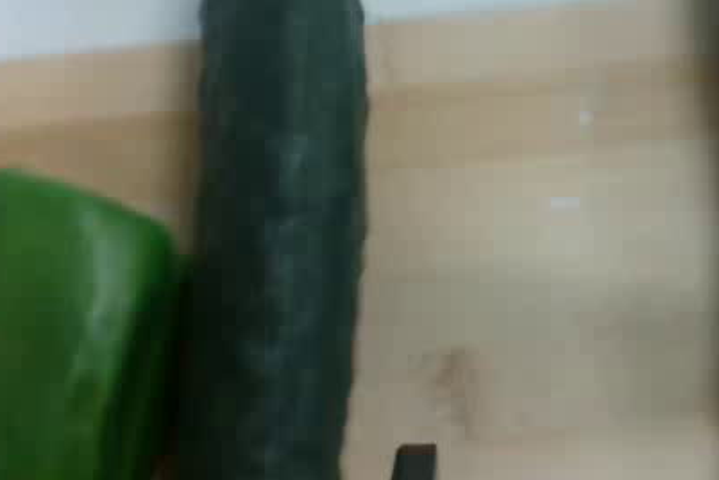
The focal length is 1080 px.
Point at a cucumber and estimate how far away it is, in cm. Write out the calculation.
Position in the image: (279, 214)
Edges: (195, 213), (366, 223)
Size in pixels = sqrt((366 - 195)^2 + (223 - 213)^2) = 171 px
Actual size: about 3.7 cm
Depth = focal length * actual size / size in pixels = 1080 * 3.7 / 171 = 23.4 cm
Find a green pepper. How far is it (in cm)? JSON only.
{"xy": [27, 375], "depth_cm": 20.1}
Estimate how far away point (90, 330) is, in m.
0.205
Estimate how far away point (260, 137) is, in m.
0.228
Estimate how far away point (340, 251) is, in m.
0.232
